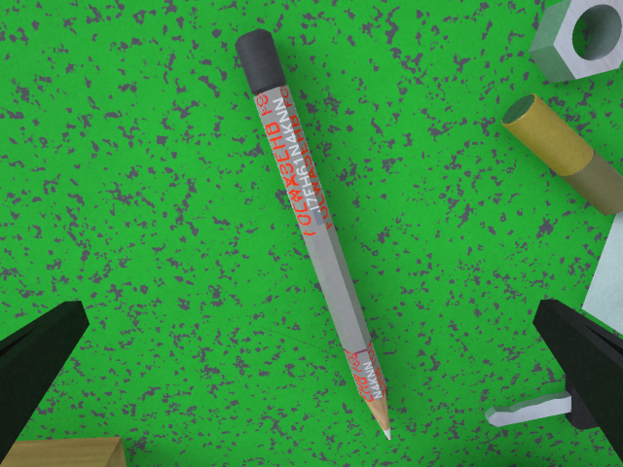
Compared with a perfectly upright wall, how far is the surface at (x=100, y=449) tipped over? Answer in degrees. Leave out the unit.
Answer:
0
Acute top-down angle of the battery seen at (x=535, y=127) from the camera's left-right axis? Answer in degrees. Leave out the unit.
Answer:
36
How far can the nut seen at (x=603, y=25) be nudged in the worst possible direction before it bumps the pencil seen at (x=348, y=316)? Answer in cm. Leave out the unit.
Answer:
6.6
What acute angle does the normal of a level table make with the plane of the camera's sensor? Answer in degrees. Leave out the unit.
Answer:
73
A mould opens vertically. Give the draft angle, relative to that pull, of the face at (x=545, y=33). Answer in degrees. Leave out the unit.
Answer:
0
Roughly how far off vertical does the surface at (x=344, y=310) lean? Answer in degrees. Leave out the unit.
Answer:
90
